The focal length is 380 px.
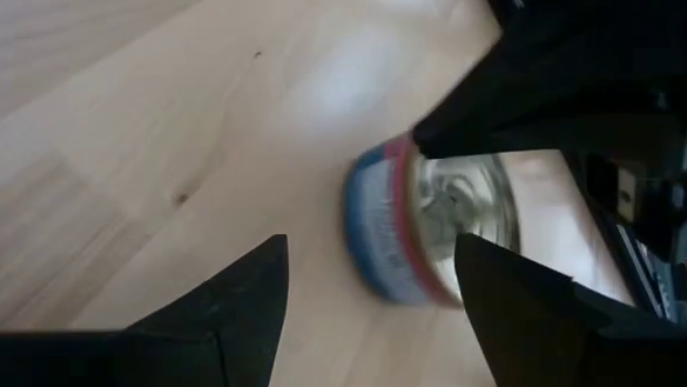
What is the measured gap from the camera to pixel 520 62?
130 millimetres

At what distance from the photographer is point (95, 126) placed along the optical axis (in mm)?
105

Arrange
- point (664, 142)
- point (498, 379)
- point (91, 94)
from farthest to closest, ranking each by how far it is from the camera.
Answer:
point (664, 142)
point (91, 94)
point (498, 379)

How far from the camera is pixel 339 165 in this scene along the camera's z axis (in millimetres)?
175

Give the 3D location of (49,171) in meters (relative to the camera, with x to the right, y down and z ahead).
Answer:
(-0.076, -0.006, 0.095)

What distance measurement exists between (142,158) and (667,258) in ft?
0.670

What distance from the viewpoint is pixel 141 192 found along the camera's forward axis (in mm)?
111

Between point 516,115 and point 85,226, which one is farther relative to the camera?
point 516,115

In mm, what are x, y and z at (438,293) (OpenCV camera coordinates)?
(37, 39, 149)

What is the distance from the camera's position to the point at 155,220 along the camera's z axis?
0.112 meters

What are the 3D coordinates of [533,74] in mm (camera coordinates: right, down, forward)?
(62, -39, 125)

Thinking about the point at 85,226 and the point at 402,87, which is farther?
the point at 402,87

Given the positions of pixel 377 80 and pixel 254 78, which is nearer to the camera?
pixel 254 78

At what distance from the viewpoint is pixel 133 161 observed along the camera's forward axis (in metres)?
0.111

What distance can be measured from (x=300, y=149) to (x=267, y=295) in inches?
3.31

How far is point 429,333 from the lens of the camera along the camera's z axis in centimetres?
20.0

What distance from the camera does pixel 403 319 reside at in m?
0.187

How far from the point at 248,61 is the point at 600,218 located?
490 mm

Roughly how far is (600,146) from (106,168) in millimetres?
161

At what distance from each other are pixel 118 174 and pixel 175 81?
1.49 inches

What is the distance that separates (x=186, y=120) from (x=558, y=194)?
1.301 feet

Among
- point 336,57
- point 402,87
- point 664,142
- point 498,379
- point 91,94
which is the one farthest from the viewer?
point 402,87

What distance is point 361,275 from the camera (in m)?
0.171
